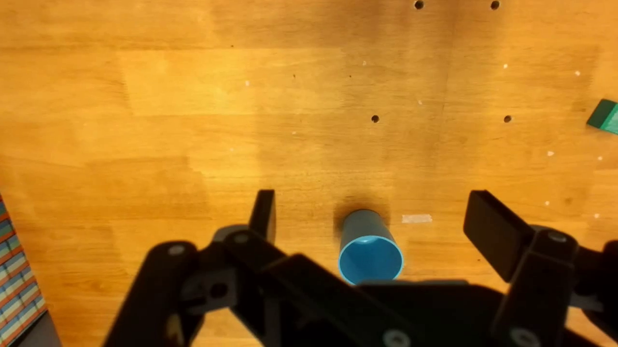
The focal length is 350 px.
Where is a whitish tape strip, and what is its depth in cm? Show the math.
Position in the image: (408, 218)
Edges: (401, 219), (431, 218)
Apparent size = √((431 − 401)² + (219 − 218)²) = 30 px
True size ≈ 4.1 cm
Depth = focal length × true size ÷ apparent size = 350 × 4.1 ÷ 30 = 47.8 cm
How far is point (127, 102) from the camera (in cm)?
45.2
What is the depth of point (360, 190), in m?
0.48
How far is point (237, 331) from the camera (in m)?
0.59
